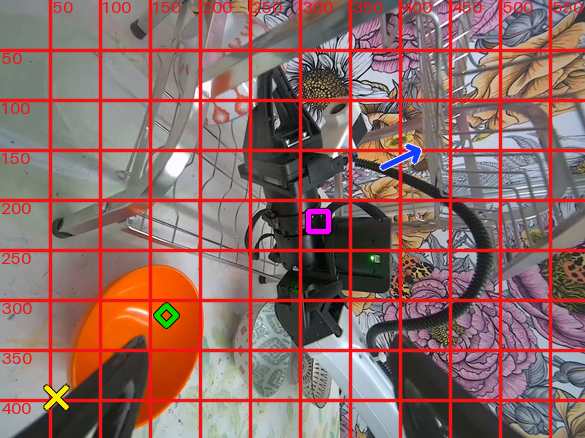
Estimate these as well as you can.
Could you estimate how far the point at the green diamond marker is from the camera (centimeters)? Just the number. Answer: 24.1
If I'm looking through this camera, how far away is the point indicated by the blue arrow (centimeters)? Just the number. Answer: 68.6
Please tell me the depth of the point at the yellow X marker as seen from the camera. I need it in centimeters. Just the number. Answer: 17.9
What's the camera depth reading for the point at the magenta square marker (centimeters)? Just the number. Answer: 27.1
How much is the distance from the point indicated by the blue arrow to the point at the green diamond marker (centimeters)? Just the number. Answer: 69.2
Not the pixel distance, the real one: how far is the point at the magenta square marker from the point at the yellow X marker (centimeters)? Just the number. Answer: 26.2
